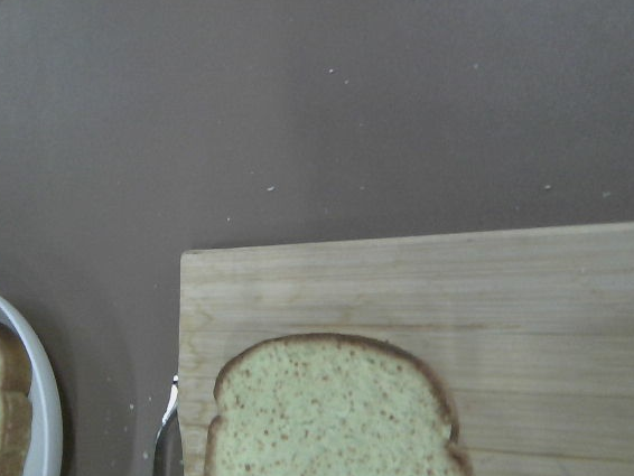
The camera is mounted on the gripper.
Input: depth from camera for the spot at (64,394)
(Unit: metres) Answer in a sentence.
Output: In camera coordinates, the spot at (64,394) has a depth of 0.308 m.
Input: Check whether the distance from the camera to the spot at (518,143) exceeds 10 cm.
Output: Yes.
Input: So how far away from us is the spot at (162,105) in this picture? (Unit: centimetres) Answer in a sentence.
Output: The estimated depth of the spot at (162,105) from the camera is 30.9 cm.
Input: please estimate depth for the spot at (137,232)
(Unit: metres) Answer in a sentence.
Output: From the lens, the spot at (137,232) is about 0.304 m away.
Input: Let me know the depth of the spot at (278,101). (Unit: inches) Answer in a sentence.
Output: From where the picture was taken, the spot at (278,101) is about 11.1 in away.
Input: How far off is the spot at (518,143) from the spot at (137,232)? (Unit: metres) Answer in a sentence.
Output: The distance separating the spot at (137,232) and the spot at (518,143) is roughly 0.213 m.
